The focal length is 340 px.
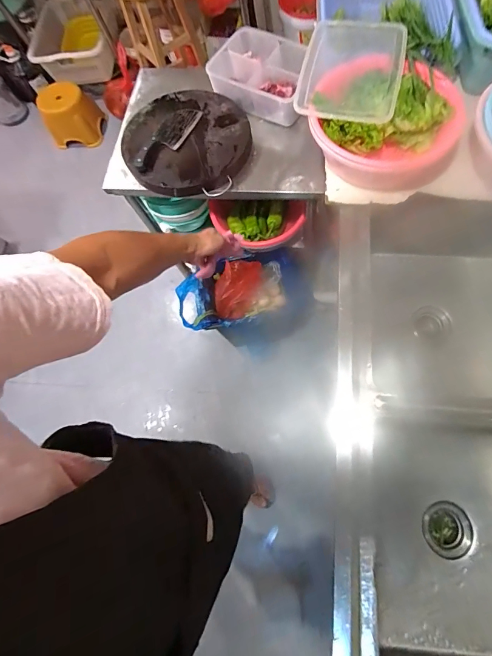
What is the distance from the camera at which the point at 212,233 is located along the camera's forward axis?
70.6 cm

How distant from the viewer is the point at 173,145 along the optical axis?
0.916 m

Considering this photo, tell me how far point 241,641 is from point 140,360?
1068 millimetres

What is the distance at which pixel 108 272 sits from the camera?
44.0 centimetres

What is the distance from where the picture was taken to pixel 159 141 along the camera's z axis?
3.007 feet

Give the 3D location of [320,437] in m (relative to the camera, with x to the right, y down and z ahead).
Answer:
(0.305, 0.412, 1.353)

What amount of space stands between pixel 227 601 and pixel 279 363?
850 millimetres

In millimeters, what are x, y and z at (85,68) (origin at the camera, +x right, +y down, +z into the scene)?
(-938, -1568, 2042)

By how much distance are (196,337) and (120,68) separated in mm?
1733

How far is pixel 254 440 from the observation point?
4.745 feet

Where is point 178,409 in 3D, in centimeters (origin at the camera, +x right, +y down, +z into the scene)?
(-26.0, 32.5, 153.2)

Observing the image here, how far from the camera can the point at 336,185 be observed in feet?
2.476

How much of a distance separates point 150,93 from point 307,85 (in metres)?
0.583

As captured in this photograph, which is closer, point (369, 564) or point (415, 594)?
point (369, 564)

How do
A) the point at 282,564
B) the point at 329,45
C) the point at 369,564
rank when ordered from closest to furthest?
the point at 369,564 < the point at 329,45 < the point at 282,564

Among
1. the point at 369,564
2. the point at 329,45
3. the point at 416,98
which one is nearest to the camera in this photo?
the point at 369,564

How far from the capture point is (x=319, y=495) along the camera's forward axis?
4.197 ft

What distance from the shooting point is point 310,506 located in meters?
1.282

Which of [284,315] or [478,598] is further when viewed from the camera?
[284,315]

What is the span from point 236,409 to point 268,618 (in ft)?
2.274

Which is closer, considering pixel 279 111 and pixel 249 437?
pixel 279 111

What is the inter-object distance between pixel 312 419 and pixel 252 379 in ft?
0.967

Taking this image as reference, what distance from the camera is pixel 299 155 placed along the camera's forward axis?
2.847ft
